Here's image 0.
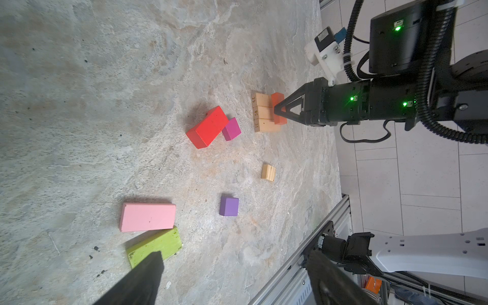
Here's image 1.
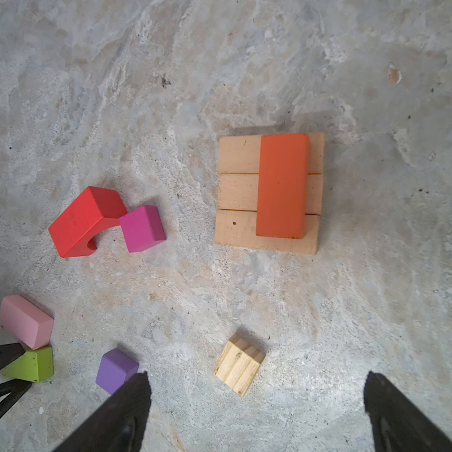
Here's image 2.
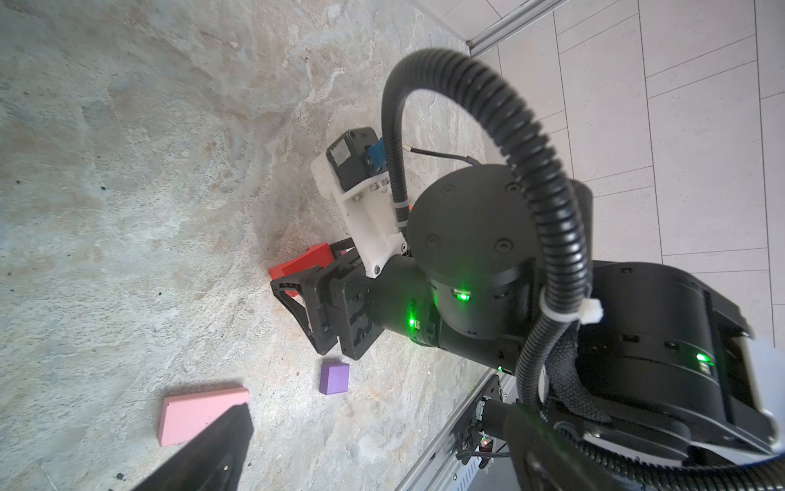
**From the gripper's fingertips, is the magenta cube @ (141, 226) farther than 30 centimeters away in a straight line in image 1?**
No.

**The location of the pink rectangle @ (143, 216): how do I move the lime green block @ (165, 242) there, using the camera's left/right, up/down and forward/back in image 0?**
Left 2.0 centimeters, up 3.5 centimeters and back 1.6 centimeters.

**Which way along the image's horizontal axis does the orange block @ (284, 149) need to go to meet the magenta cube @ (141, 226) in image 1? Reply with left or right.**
Left.

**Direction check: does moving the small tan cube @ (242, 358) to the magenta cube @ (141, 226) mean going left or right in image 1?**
Left.

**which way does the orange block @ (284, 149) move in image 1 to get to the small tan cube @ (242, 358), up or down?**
Down.

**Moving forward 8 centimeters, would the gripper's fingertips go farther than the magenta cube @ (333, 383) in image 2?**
No.

